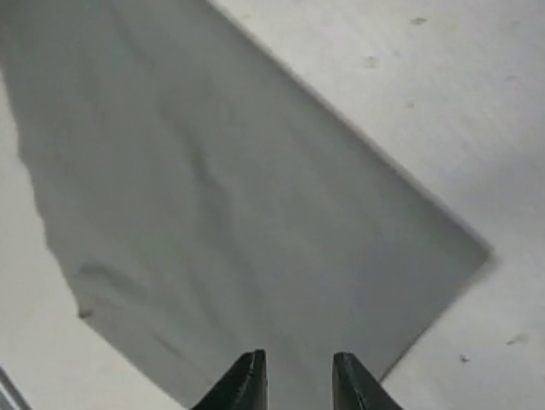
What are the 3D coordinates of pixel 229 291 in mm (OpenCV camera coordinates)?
(-17, 35, 254)

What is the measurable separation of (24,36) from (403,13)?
0.563 feet

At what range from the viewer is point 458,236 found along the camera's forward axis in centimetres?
19.4

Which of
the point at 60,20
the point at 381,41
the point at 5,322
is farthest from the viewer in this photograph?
the point at 5,322

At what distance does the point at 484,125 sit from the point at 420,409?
10.3 cm

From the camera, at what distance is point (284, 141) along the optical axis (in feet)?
0.723

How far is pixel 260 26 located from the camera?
0.214 m

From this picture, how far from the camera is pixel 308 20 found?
204mm

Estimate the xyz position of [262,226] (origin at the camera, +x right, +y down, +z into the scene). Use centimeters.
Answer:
(-0.4, 0.8, 23.6)

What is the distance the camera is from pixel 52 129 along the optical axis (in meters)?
0.286

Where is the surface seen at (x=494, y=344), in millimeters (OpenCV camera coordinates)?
(71, 45, 197)

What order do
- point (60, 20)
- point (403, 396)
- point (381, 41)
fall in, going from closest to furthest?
1. point (381, 41)
2. point (403, 396)
3. point (60, 20)

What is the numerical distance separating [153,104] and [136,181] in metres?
0.035

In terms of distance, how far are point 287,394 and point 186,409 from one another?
6.2 centimetres

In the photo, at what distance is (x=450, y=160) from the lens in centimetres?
19.0

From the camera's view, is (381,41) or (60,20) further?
(60,20)

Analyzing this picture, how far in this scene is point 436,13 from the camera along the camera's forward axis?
7.12 inches

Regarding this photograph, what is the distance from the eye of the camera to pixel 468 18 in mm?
176

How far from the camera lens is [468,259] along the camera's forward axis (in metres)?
0.195

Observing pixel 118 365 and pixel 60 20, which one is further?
pixel 118 365

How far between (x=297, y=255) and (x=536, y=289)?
0.274ft

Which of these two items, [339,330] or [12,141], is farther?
[12,141]

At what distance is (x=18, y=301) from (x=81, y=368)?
0.051 metres
